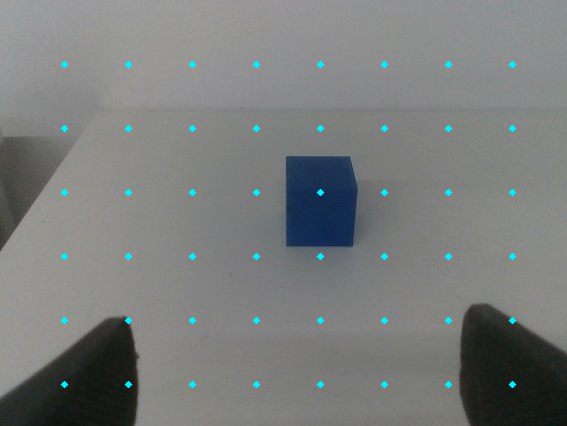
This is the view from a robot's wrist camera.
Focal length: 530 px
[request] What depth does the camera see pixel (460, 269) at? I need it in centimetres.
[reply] 38
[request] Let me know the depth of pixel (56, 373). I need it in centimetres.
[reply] 9
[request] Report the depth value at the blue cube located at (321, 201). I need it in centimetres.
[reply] 37
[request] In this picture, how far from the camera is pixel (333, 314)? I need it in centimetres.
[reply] 34
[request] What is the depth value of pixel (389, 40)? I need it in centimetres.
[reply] 59
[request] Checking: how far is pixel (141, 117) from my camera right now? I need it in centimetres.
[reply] 61
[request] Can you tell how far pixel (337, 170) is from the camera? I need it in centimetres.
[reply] 39
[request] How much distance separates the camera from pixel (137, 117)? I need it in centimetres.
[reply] 61
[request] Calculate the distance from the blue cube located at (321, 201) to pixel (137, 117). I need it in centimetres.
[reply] 32
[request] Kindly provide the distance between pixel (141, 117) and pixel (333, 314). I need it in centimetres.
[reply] 37
